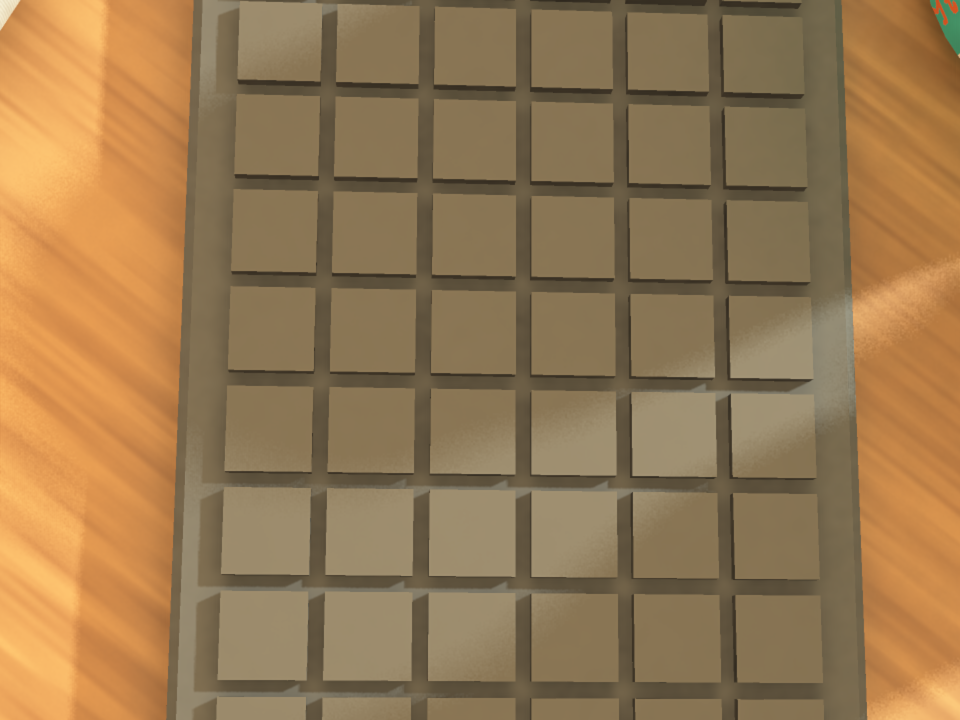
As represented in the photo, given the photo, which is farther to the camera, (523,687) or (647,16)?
(647,16)

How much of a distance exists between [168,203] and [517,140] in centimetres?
7.1

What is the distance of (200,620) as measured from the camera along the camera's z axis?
12.44 inches

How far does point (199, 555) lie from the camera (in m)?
0.318

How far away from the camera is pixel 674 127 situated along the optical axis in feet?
1.103

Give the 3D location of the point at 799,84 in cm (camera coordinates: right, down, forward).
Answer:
(6.3, -5.4, 33.9)

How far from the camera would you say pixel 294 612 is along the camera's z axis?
1.031 ft

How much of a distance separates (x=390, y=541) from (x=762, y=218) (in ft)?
0.312

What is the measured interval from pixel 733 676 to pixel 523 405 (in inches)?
2.51

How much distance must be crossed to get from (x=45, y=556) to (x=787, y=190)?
0.526 ft

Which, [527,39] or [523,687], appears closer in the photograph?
[523,687]

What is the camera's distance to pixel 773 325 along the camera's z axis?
1.082ft

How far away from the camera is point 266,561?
31.6cm

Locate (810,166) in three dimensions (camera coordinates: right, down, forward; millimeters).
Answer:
(65, -38, 340)

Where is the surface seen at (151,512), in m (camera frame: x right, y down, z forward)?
(-0.064, 0.029, 0.333)

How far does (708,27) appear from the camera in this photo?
13.53 inches

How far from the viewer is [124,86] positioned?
1.143 ft

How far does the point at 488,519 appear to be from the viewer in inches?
12.58

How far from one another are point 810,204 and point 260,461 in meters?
0.118
